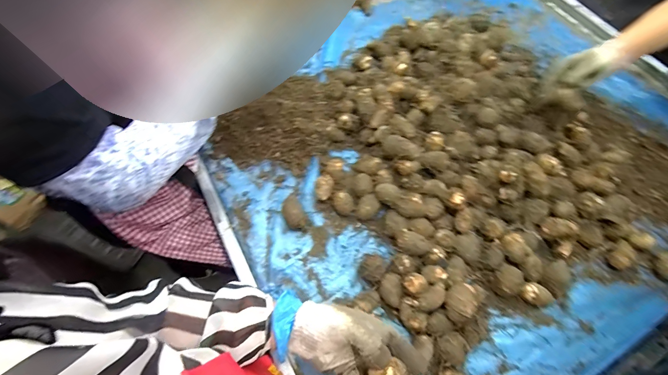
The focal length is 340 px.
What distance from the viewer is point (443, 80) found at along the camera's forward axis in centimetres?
71.6

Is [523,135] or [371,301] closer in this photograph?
[371,301]

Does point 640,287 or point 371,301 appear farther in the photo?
point 640,287

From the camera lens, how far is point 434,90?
707mm

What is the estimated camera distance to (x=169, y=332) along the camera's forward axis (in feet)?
1.121

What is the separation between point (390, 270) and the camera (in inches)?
21.97

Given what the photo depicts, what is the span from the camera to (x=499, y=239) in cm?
57.8

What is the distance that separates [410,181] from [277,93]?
1.157ft

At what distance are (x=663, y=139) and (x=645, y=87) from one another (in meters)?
0.155

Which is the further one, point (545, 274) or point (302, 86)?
point (302, 86)

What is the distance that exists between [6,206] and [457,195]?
1.065 metres

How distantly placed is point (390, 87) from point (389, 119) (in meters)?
0.073

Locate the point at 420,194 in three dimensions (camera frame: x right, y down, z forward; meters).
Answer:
(0.159, 0.013, 0.620)

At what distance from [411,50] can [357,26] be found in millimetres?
182

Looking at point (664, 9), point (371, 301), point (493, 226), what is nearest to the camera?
point (371, 301)

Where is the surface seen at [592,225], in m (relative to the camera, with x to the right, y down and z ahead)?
(0.453, 0.066, 0.601)

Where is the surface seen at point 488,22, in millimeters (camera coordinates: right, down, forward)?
(404, -432, 889)

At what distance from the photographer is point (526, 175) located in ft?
1.979

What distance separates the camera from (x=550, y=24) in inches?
35.92

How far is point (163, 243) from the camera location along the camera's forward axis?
61.4 cm

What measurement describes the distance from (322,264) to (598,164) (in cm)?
54.9

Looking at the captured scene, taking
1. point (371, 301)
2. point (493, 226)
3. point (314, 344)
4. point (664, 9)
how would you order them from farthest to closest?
point (664, 9) → point (493, 226) → point (371, 301) → point (314, 344)

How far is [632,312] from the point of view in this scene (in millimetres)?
572
